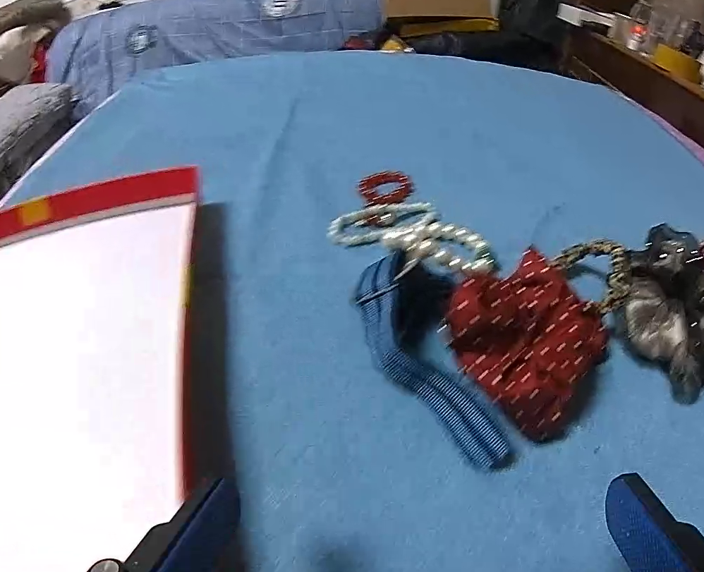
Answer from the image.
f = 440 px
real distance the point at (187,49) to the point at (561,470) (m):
1.73
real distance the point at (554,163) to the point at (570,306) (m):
0.25
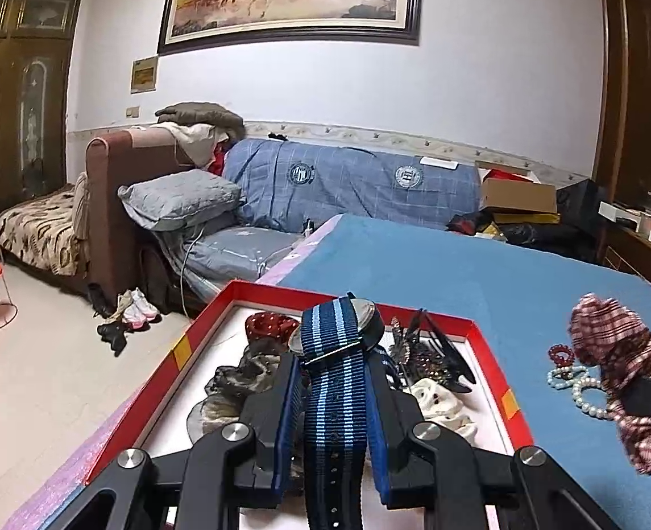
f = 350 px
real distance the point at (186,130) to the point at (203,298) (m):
0.95
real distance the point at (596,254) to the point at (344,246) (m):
1.38
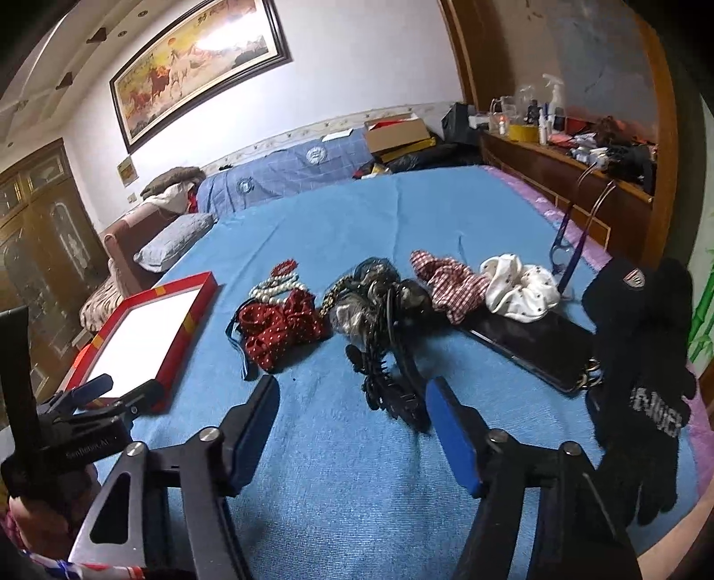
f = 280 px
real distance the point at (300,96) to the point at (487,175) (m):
1.64
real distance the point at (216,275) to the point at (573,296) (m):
0.57
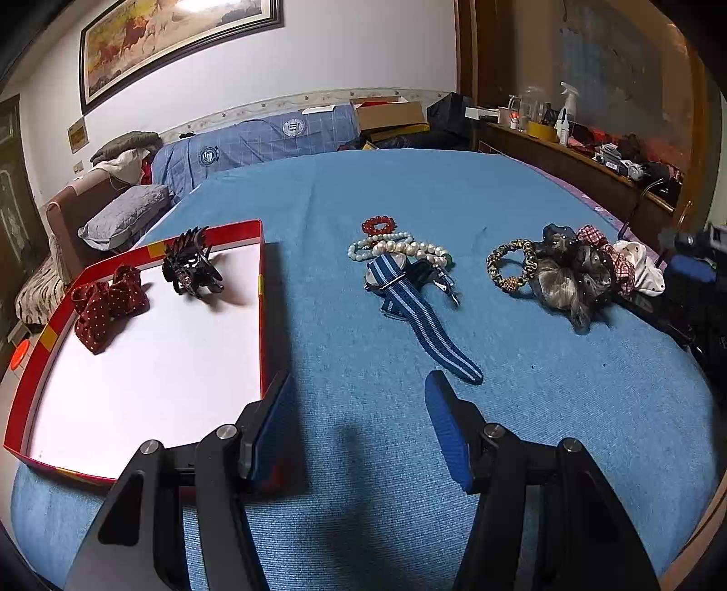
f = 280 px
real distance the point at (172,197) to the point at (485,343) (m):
1.95
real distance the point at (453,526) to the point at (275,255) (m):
0.27
